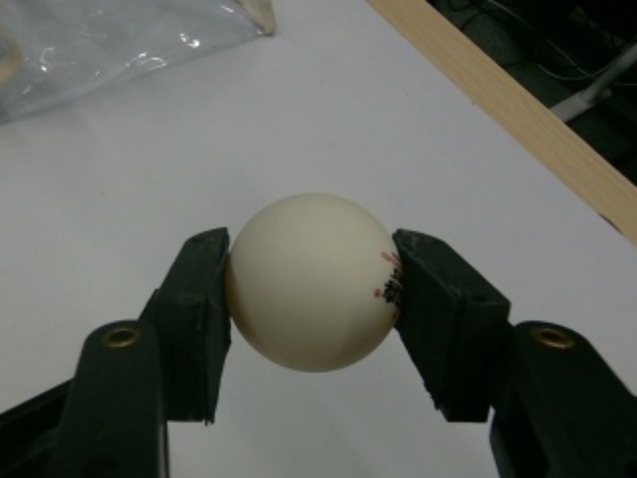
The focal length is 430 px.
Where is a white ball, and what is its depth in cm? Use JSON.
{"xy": [313, 281], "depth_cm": 8.3}
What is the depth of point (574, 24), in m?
1.546
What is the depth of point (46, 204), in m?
0.251
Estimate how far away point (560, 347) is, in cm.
6.6
